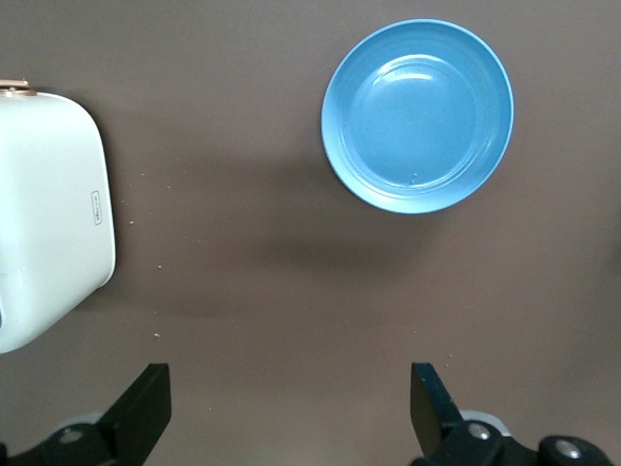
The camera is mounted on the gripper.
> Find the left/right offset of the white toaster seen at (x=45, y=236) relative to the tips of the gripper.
Left 9.3 in
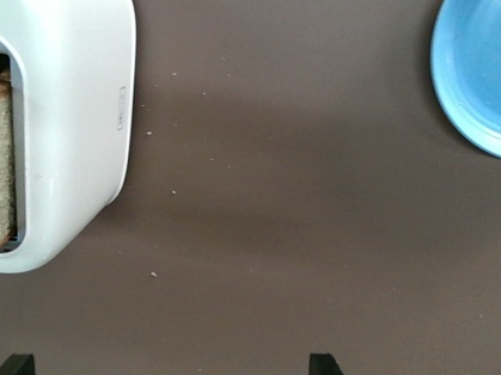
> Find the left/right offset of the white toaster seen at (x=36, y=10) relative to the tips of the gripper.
Left 3.4 in
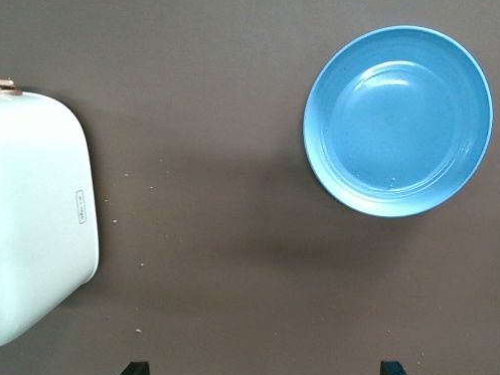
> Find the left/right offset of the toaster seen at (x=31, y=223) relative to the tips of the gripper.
Left 9.0 in
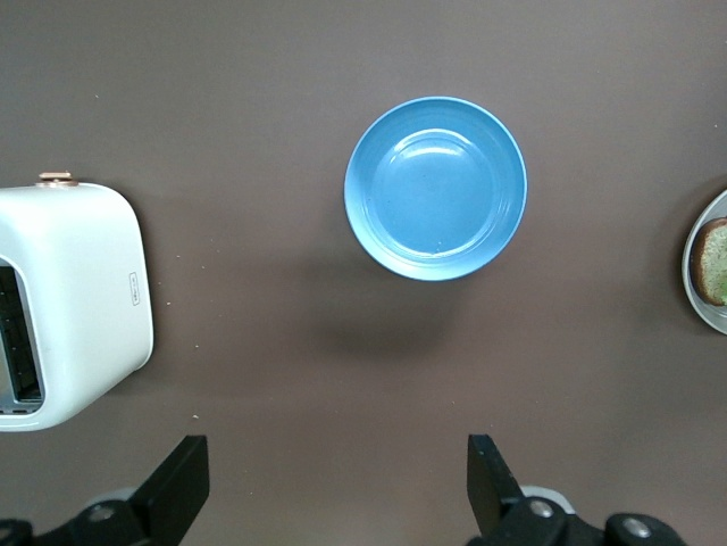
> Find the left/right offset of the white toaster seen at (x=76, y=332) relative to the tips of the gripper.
Left 10.3 in
